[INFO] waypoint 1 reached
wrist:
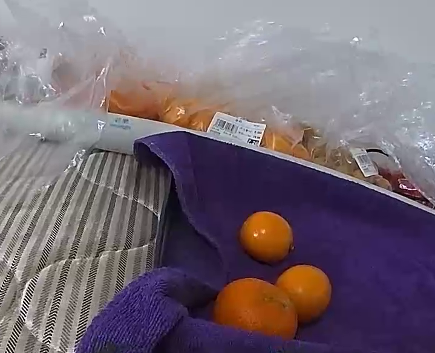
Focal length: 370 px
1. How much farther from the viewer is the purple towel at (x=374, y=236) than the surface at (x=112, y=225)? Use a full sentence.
Compared with the surface at (x=112, y=225), the purple towel at (x=374, y=236) is farther from the lens by 80mm.
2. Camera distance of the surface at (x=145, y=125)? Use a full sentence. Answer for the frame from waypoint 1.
By my estimate, the surface at (x=145, y=125) is 322mm from the camera.
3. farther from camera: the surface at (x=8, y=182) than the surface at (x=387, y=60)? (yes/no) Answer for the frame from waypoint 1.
No.
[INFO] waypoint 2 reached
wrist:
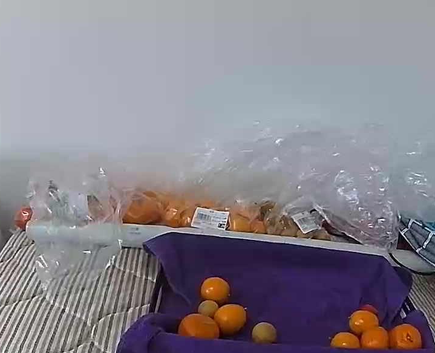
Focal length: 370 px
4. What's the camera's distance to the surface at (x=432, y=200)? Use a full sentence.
The camera sees the surface at (x=432, y=200) at a depth of 490mm.
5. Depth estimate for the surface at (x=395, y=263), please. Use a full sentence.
Measured from the camera, the surface at (x=395, y=263) is 541mm away.
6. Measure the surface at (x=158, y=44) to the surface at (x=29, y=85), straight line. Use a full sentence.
The vector from the surface at (x=158, y=44) to the surface at (x=29, y=85) has a length of 237mm.
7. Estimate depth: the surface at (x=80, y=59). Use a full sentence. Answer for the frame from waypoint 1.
The distance between the camera and the surface at (x=80, y=59) comes out to 262mm.
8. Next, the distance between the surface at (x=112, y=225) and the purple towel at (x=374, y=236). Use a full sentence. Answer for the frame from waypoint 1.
The purple towel at (x=374, y=236) lies at a distance from the surface at (x=112, y=225) of about 229mm.
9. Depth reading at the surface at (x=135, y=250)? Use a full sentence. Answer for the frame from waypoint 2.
The depth of the surface at (x=135, y=250) is 534mm.
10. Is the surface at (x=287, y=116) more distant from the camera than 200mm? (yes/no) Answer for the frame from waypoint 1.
Yes.
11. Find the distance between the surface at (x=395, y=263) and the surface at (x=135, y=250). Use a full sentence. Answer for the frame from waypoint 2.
The actual distance between the surface at (x=395, y=263) and the surface at (x=135, y=250) is close to 411mm.
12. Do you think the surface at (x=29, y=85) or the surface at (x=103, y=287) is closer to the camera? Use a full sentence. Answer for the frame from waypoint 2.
Of the surface at (x=103, y=287) and the surface at (x=29, y=85), the one nearer the lens is the surface at (x=103, y=287).
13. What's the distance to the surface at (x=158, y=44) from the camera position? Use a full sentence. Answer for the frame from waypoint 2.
The surface at (x=158, y=44) is at a depth of 603mm.
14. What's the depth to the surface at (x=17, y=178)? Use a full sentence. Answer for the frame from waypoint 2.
The distance between the camera and the surface at (x=17, y=178) comes out to 641mm.
